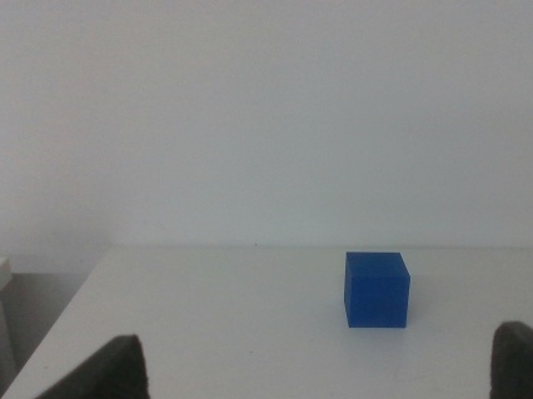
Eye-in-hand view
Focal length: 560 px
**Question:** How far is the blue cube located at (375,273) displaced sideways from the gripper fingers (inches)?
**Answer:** It comes to 2.3 in right.

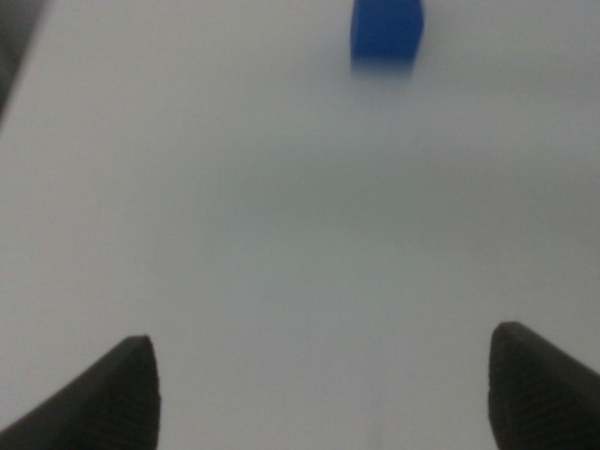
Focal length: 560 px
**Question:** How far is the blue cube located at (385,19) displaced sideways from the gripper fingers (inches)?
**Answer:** It comes to 2.1 in right.

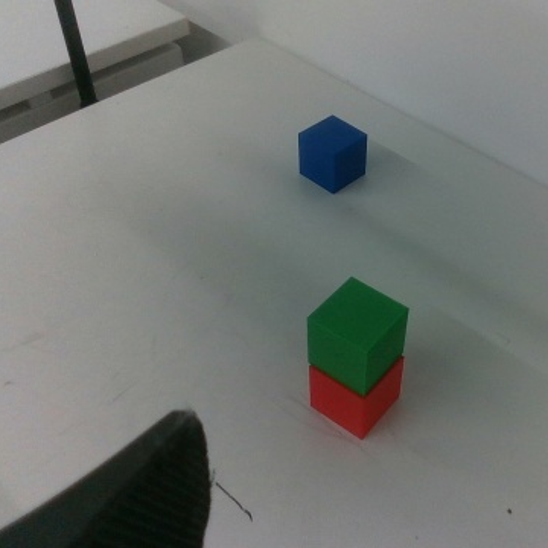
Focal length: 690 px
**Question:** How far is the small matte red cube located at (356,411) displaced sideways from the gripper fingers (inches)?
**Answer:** It comes to 0.9 in left.

